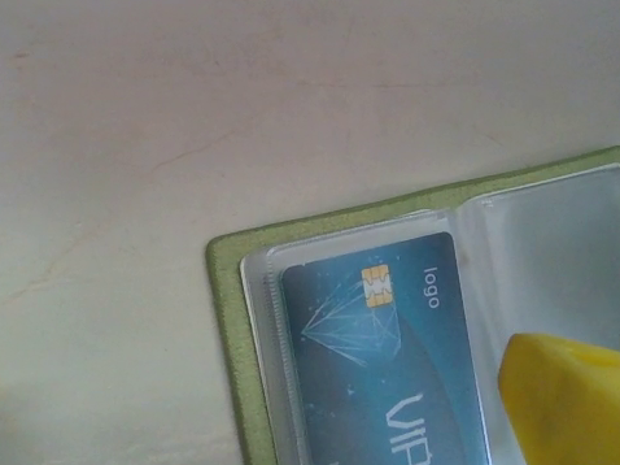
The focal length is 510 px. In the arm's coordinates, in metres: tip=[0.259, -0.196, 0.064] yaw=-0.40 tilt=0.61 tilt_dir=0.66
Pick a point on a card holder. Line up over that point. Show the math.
Card holder: pixel (548, 250)
Where the gripper would land: (185, 311)
Gap right in the image ≈ 0.128 m
Gap up in the image ≈ 0.012 m
Image right, in the arm's axes = (cos(yaw), sin(yaw)) = (cos(-0.40), sin(-0.40)) = (0.921, -0.389)
Image up, in the arm's axes = (-sin(yaw), cos(yaw)) = (0.389, 0.921)
Move = gap right × image right + gap up × image up = 0.128 × (0.921, -0.389) + 0.012 × (0.389, 0.921) = (0.123, -0.039) m
New position = tip + move = (0.259, -0.196) + (0.123, -0.039) = (0.382, -0.235) m
Length of the move = √(0.123² + (-0.039)²) = 0.129 m
Lined up already (within 0.02 m)? 0.129 ≥ 0.02, so no
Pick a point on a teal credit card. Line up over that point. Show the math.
Teal credit card: pixel (374, 314)
Where the gripper would land: (185, 311)
Gap right in the image ≈ 0.054 m
Gap up in the image ≈ -0.003 m
Image right, in the arm's axes = (cos(yaw), sin(yaw)) = (cos(-0.40), sin(-0.40)) = (0.921, -0.389)
Image up, in the arm's axes = (-sin(yaw), cos(yaw)) = (0.389, 0.921)
Move = gap right × image right + gap up × image up = 0.054 × (0.921, -0.389) + (-0.003) × (0.389, 0.921) = (0.049, -0.024) m
New position = tip + move = (0.259, -0.196) + (0.049, -0.024) = (0.308, -0.220) m
Length of the move = √(0.049² + (-0.024)²) = 0.055 m
Lined up already (within 0.02 m)? 0.055 ≥ 0.02, so no
